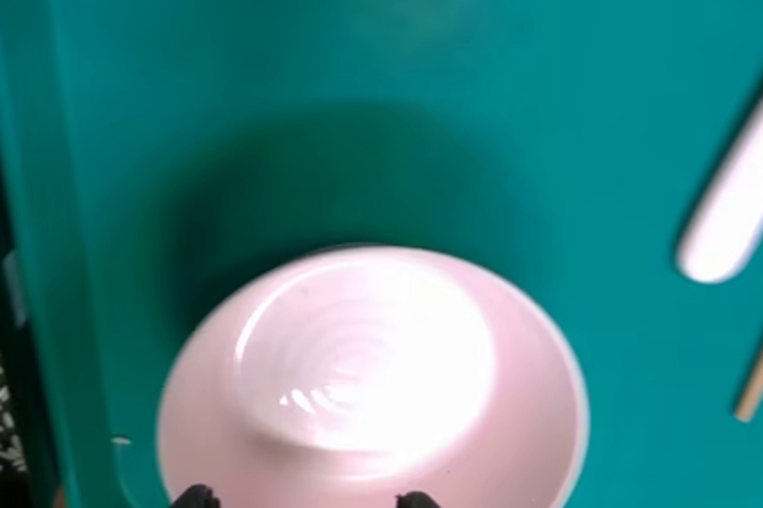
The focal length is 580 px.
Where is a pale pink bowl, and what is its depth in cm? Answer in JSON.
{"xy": [376, 381], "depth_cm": 20.5}
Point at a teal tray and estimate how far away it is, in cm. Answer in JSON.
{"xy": [243, 130], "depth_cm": 17.6}
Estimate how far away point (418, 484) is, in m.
0.212
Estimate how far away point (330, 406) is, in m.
0.208
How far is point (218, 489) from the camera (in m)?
0.190
